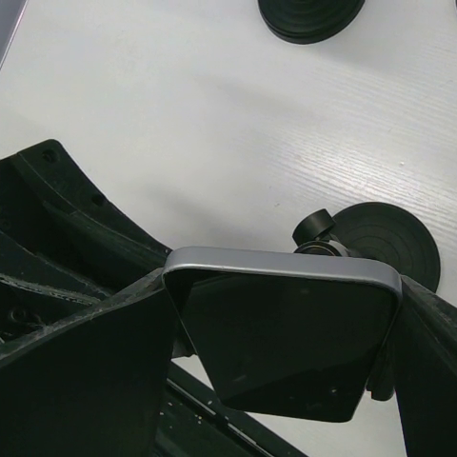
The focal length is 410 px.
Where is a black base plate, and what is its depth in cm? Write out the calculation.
Pixel: (378, 228)
Endpoints: (341, 211), (439, 261)
Apparent size = √((439 - 341)² + (261 - 211)²) = 110 px
Actual size ≈ 9.4 cm
Depth = focal length × actual size / apparent size = 410 × 9.4 / 110 = 35.0 cm
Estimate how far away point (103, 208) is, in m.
0.200
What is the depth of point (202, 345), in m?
0.136
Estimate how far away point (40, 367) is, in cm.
6.4
